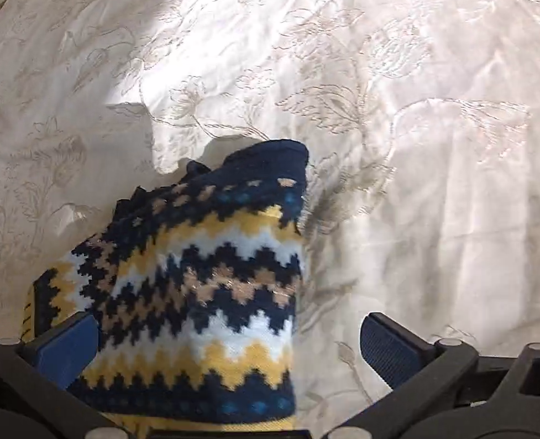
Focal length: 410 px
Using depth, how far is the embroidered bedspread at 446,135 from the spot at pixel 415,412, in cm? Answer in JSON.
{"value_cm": 20.2}

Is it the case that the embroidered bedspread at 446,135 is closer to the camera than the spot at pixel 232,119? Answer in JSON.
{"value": true}

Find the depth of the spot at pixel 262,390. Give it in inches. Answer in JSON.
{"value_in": 6.9}

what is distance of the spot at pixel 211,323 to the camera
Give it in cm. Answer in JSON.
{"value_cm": 18.9}

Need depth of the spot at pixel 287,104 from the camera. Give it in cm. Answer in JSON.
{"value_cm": 29.1}

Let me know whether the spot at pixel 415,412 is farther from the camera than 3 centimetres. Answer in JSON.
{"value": true}

